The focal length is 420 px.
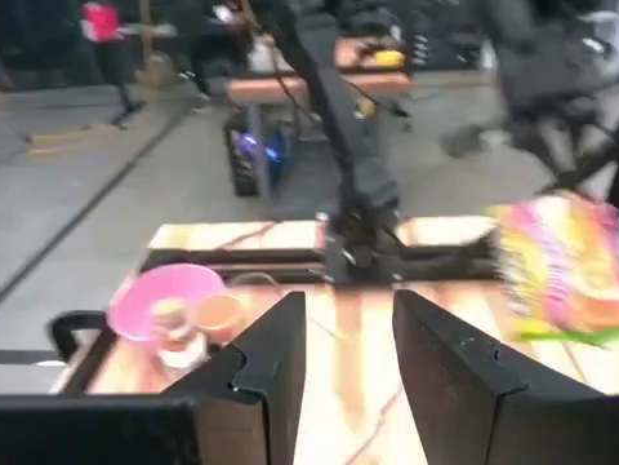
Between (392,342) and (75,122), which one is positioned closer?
(392,342)

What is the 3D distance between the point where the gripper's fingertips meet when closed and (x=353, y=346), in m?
0.475

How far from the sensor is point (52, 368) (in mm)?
1755

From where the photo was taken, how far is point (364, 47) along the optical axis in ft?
6.683

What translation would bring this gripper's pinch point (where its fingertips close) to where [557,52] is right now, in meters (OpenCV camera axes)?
(0.192, -0.168, 0.229)

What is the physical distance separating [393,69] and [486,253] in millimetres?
1404

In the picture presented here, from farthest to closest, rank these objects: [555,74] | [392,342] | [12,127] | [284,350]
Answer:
[12,127] → [392,342] → [555,74] → [284,350]

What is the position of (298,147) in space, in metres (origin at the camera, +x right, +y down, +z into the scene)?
(-0.072, -0.563, 2.799)

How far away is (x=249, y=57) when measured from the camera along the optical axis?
2.116 meters

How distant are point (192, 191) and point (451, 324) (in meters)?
3.042

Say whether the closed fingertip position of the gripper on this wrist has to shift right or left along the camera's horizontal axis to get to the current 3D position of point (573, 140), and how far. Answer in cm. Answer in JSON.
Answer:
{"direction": "right", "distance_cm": 21.7}

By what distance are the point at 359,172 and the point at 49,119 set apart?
5291 millimetres

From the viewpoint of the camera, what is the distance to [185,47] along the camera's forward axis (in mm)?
4380

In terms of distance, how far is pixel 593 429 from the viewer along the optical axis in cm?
4.0

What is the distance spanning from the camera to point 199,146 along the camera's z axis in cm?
371.9

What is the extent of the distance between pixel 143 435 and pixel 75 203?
344.0 cm

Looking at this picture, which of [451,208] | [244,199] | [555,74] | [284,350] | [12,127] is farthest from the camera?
[12,127]

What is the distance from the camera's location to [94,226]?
107.16 inches

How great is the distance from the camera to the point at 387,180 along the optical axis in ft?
1.946

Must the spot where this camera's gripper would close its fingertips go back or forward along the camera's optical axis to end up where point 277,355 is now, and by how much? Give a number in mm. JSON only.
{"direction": "back", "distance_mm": 40}

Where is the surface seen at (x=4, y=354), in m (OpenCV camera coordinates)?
(-1.348, 0.539, 1.846)

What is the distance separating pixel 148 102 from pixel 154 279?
4987mm

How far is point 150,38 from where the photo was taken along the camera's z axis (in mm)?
4298

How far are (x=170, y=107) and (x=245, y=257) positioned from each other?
4.590 m

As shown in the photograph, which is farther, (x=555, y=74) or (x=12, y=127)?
(x=12, y=127)

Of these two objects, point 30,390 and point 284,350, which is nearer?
point 284,350

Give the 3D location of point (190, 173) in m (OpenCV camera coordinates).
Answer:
(-0.926, -0.455, 3.265)
